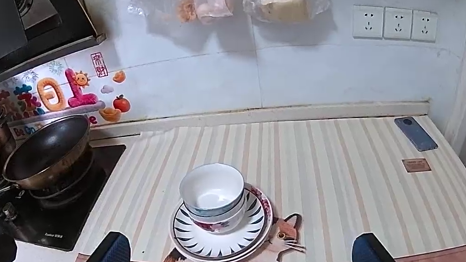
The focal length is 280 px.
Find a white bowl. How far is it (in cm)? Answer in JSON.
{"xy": [210, 190], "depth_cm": 50.1}
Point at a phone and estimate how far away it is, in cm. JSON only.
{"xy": [410, 127], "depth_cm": 68.9}
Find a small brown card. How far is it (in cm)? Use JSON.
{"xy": [415, 165], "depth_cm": 58.4}
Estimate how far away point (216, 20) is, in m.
0.620
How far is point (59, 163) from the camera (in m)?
0.548
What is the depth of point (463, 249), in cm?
39.6
